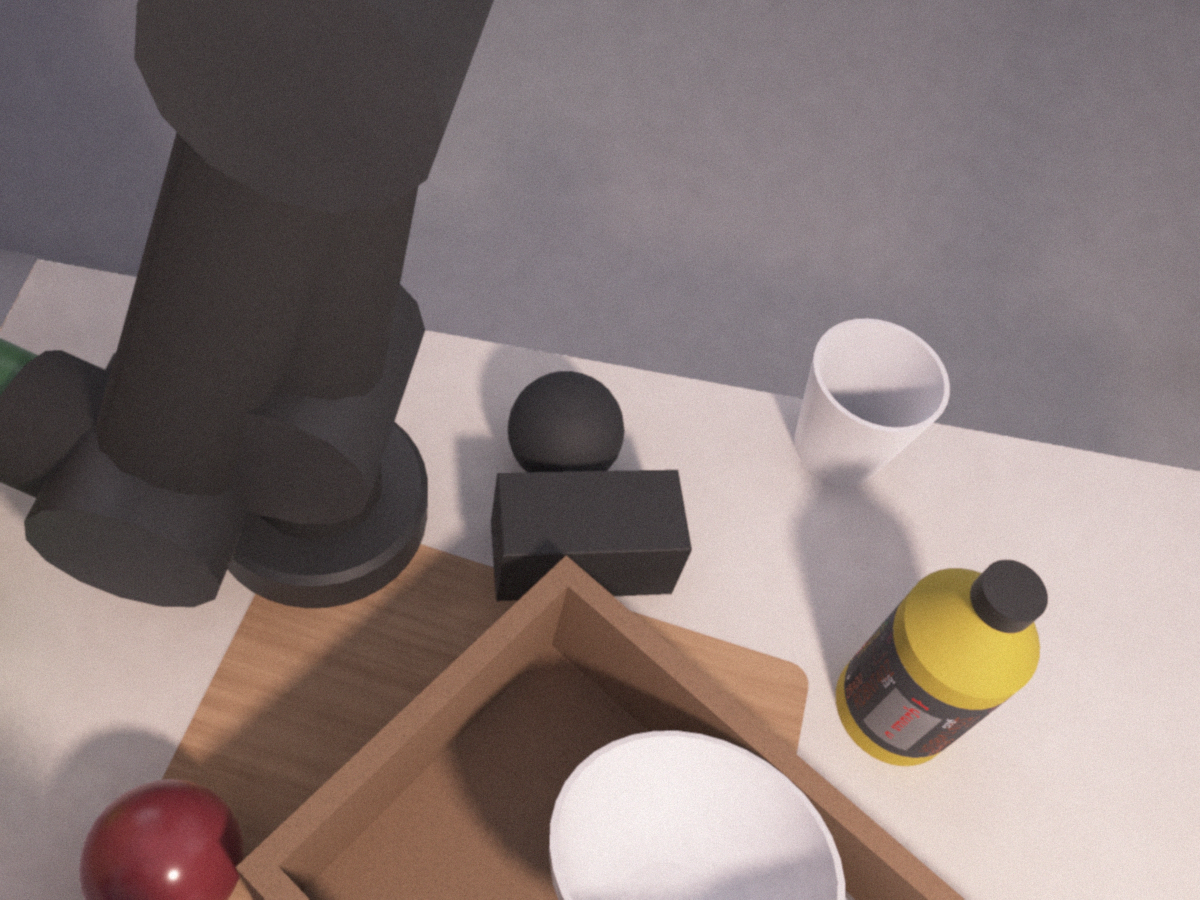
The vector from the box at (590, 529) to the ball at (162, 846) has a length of 10 inches.
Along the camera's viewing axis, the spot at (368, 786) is 19 inches out.
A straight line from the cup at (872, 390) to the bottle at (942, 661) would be 9 inches long.
